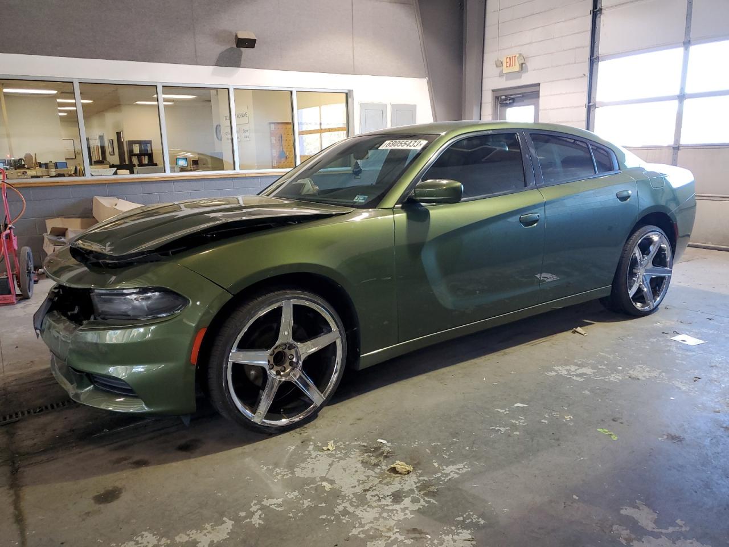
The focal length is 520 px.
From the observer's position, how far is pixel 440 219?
2.70 meters

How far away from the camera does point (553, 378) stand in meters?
2.94

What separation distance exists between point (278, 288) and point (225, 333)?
307 millimetres

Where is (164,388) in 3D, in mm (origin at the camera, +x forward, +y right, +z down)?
(2096, -810, 464)

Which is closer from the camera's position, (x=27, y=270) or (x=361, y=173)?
(x=361, y=173)

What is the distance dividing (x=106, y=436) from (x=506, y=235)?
2296 mm

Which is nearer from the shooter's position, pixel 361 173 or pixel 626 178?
pixel 361 173

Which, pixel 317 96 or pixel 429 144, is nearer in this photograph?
pixel 429 144

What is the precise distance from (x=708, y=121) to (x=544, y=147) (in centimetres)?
525

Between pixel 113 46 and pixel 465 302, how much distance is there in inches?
260

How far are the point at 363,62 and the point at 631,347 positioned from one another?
7213 millimetres

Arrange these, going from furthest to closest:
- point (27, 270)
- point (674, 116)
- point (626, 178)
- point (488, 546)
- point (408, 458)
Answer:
point (674, 116), point (27, 270), point (626, 178), point (408, 458), point (488, 546)

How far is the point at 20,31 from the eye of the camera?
6.45 meters

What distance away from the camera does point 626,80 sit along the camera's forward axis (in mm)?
7863

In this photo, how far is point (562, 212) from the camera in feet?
10.4

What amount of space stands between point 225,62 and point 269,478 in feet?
23.7

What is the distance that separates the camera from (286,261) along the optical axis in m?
2.26

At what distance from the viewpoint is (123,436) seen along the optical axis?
2430mm

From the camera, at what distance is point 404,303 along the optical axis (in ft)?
8.64

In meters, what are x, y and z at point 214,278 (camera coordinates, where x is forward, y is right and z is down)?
(2.12, -0.61, 0.02)

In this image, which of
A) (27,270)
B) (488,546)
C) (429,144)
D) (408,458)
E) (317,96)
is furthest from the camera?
(317,96)

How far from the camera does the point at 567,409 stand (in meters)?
2.56

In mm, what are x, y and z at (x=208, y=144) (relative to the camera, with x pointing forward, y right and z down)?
(8234, -2475, -2050)
